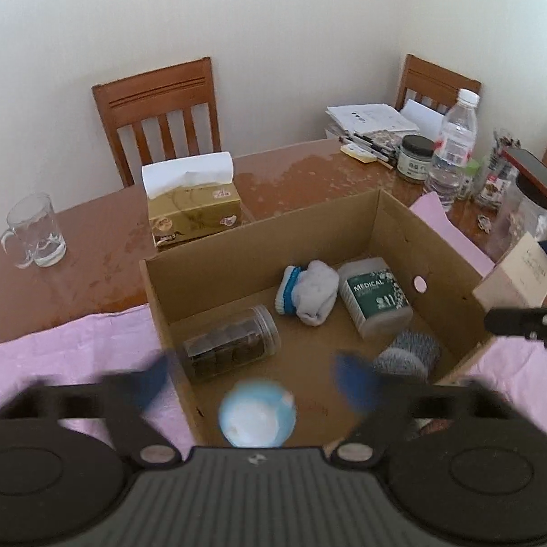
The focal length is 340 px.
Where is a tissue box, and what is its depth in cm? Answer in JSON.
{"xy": [193, 212], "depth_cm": 44.6}
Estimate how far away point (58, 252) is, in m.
0.460
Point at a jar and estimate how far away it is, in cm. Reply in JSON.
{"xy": [231, 349], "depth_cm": 31.4}
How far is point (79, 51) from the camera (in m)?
0.705
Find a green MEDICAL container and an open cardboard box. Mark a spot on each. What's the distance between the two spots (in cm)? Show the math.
Green MEDICAL container: pixel (375, 302), depth: about 33.8 cm
Open cardboard box: pixel (400, 216), depth: about 35.8 cm
Gap in the image plane: about 10.4 cm
Depth gap = 35.8 - 33.8 = 2.0 cm
Straight-line distance = sqrt(gap in the image plane^2 + depth gap^2) = sqrt(10.4^2 + 2.0^2) = 10.6 cm
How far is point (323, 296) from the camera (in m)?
0.349
